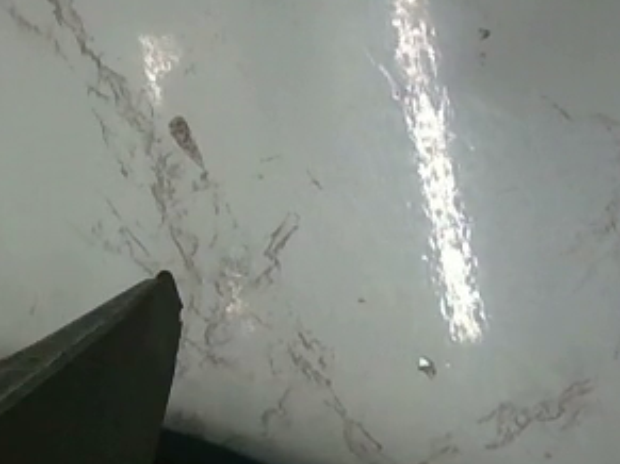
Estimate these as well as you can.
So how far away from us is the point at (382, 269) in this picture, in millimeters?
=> 231 millimeters from the camera.
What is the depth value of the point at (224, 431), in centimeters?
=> That's 28.8 centimeters.
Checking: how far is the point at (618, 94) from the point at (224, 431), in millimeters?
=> I'd say 174 millimeters.
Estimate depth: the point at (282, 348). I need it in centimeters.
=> Its depth is about 26.0 centimeters.
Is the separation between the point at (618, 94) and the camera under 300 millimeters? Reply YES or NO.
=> YES
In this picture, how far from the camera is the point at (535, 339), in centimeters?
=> The point at (535, 339) sits about 21.9 centimeters away.
